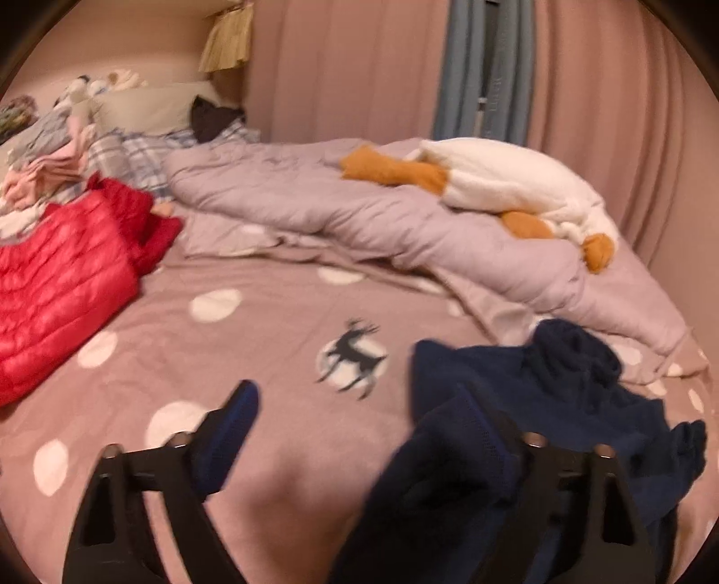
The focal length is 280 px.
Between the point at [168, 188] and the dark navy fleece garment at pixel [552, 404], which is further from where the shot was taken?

The point at [168, 188].

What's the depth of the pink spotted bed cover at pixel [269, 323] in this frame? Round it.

12 inches.

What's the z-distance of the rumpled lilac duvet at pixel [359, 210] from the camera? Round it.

17 inches.

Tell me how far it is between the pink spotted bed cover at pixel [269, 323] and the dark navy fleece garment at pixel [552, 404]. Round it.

13 inches.

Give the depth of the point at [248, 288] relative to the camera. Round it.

14 inches.

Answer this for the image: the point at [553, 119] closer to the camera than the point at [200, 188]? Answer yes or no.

No.

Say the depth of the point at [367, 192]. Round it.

21 inches.

